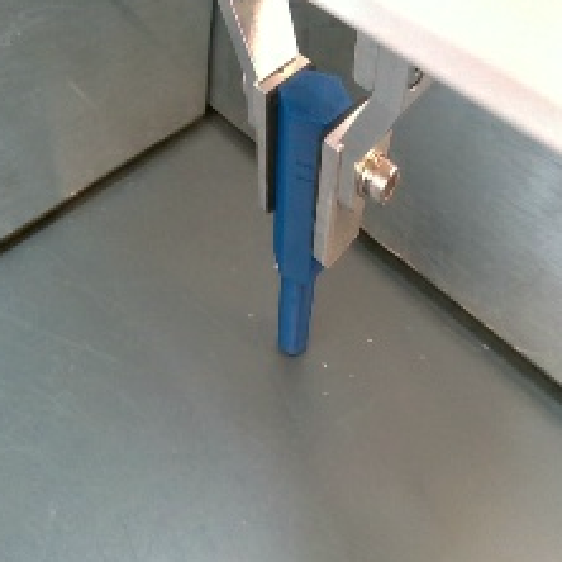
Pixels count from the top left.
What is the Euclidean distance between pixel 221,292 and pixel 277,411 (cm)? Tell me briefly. 6.3 cm
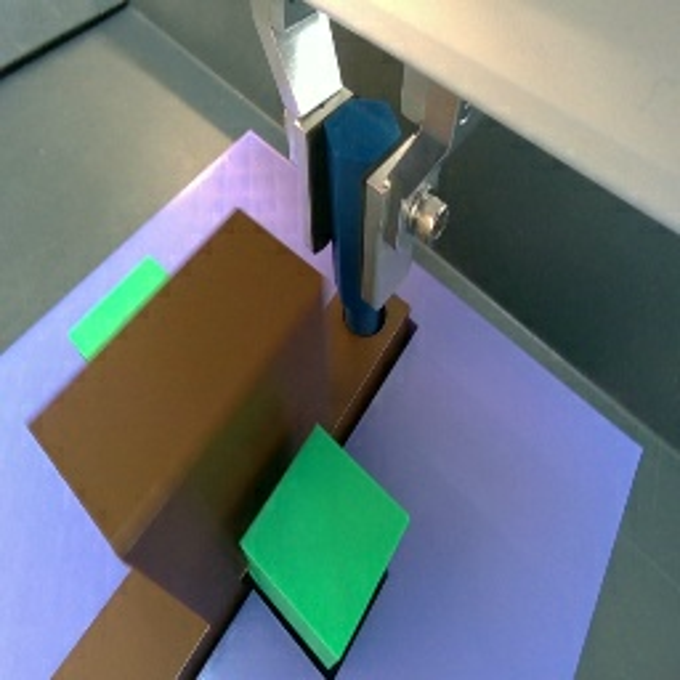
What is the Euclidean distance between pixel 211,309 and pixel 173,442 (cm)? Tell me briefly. 2.3 cm
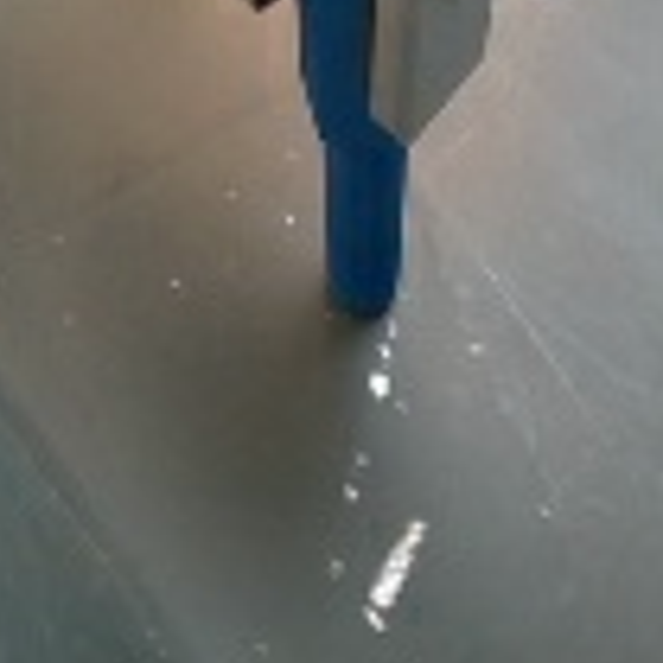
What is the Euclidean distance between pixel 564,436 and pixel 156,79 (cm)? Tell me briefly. 10.6 cm
